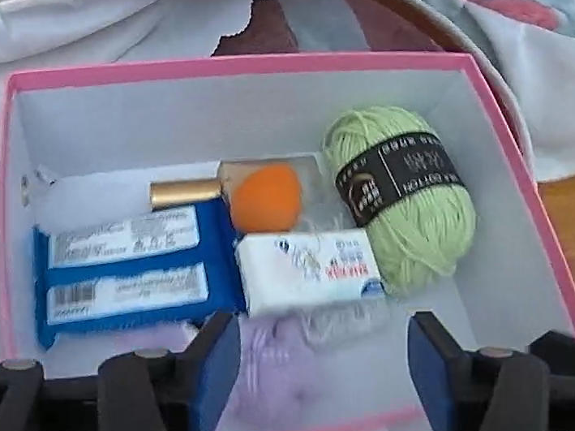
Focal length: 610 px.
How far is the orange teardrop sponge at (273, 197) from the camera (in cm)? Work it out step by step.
Actual span ≈ 4.2 cm
Edges: (230, 199), (301, 196)
Span in the image = √((301 − 230)² + (199 − 196)²) = 71 px
Depth = focal length × actual span / span in the image = 610 × 4.2 / 71 = 36.1 cm
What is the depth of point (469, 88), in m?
0.387
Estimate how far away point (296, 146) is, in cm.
42.8
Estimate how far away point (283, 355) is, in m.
0.335
